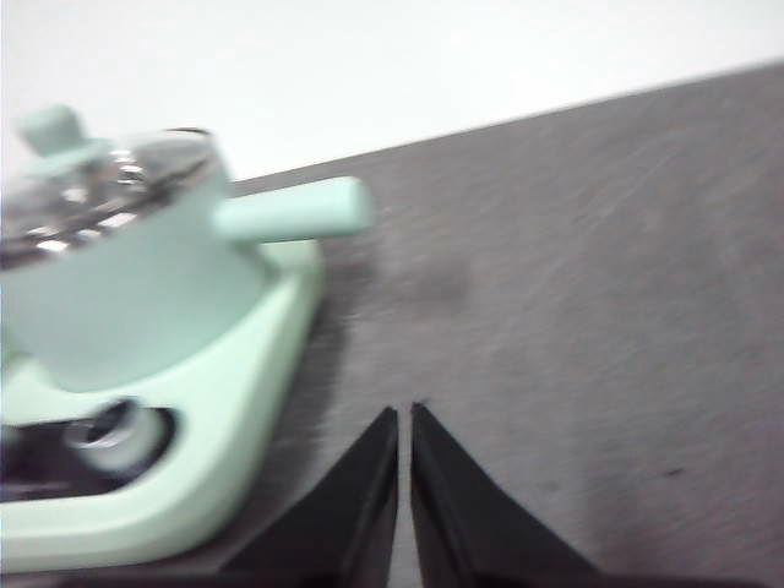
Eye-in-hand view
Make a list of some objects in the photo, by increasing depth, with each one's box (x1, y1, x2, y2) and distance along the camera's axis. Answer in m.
- mint green toy pot: [0, 107, 371, 391]; 0.275 m
- mint green toy stove: [0, 107, 371, 572]; 0.294 m

